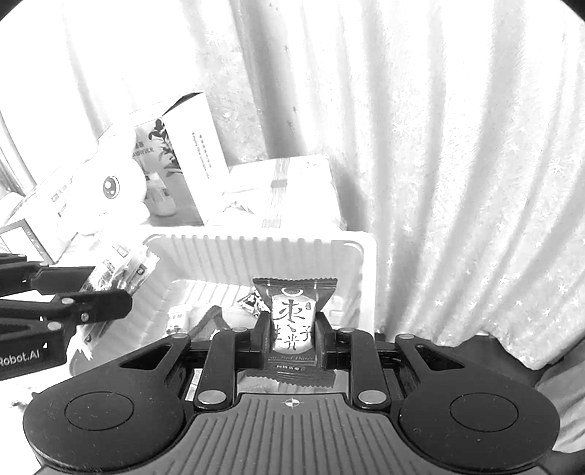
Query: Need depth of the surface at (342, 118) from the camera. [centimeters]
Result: 45.3 cm
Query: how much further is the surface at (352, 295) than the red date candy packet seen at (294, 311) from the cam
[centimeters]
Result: 10.7 cm
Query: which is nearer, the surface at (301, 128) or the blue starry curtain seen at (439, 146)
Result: The blue starry curtain seen at (439, 146)
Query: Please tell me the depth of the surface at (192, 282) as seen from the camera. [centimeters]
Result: 32.4 cm
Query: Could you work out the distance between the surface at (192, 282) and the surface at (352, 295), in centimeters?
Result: 19.6 cm
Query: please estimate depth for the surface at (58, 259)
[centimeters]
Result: 42.5 cm
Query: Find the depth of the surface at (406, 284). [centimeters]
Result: 69.7 cm
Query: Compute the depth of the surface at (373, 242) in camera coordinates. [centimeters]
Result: 23.5 cm
